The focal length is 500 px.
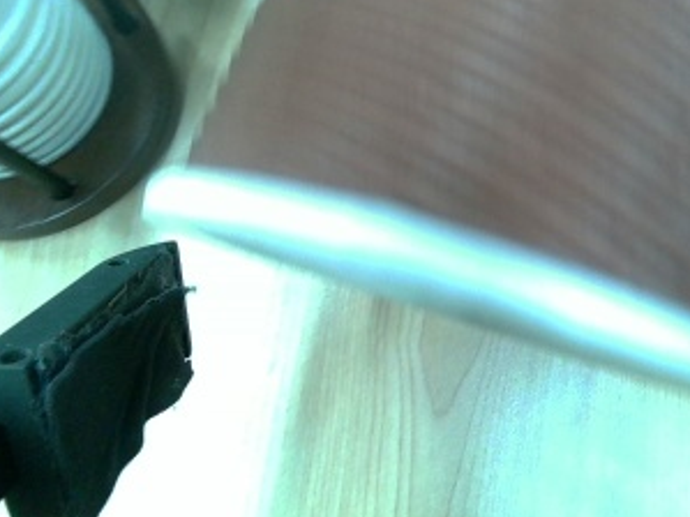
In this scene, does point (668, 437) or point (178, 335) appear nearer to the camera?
point (178, 335)

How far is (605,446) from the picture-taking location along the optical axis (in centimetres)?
16.4

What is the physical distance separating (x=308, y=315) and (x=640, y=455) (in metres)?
0.12

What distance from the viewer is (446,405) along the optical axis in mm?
168

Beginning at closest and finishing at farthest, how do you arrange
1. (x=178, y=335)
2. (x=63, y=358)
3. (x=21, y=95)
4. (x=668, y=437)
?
(x=63, y=358)
(x=178, y=335)
(x=21, y=95)
(x=668, y=437)

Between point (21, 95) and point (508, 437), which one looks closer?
point (21, 95)

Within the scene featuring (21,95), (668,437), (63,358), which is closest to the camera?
(63,358)

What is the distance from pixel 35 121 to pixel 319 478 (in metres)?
0.14

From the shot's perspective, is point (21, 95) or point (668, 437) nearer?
point (21, 95)

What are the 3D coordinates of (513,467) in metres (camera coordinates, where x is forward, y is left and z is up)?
(0.163, -0.056, -0.070)

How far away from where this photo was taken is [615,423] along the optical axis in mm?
166

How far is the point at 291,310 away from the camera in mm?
174

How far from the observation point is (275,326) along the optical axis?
0.17 meters

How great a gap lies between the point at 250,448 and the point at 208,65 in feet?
0.46

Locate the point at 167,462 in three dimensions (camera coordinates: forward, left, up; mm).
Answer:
(165, 57, -65)

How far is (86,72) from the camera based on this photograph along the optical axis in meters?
0.16

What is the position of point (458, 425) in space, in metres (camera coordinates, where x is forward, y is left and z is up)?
(0.166, -0.038, -0.056)

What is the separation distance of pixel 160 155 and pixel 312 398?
10.2 cm

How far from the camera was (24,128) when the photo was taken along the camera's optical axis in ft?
0.50

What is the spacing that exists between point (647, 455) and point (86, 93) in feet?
0.73

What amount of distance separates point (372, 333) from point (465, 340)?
0.03 metres

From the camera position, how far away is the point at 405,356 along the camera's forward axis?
0.17 m

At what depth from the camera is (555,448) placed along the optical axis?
0.16m
